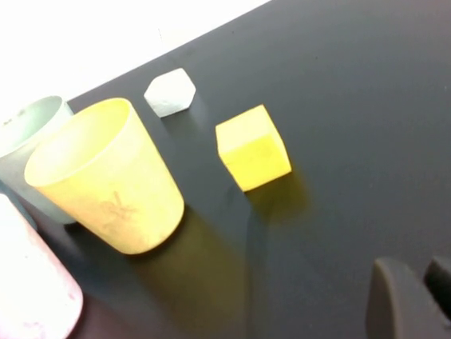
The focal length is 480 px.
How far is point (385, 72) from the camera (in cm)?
34.3
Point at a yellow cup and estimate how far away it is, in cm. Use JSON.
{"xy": [100, 168], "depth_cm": 28.6}
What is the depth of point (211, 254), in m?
0.293
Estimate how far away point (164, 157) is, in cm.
40.8
